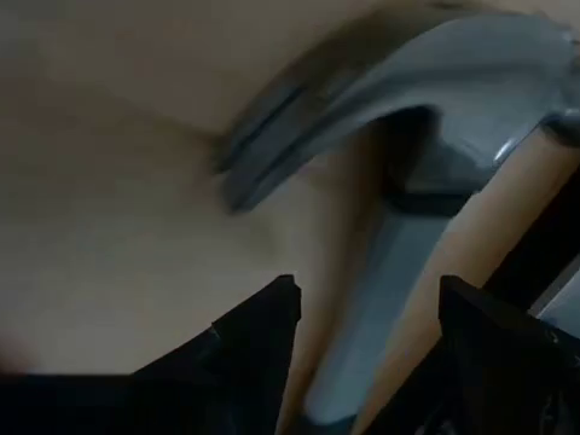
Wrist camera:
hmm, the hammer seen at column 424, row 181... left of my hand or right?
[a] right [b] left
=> [a]
